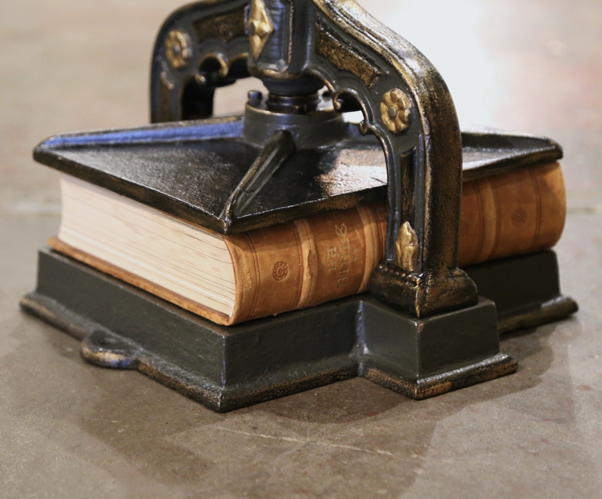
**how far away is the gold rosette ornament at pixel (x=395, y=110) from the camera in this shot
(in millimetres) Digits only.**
1163

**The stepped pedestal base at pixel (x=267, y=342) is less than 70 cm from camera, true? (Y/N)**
N.

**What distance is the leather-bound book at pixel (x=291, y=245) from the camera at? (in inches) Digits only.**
46.0

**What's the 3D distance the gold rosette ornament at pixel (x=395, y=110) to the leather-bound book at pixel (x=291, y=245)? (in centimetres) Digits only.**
13.1

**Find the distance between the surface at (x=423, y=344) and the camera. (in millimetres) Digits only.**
1171

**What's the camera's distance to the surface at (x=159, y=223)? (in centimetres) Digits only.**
121.5

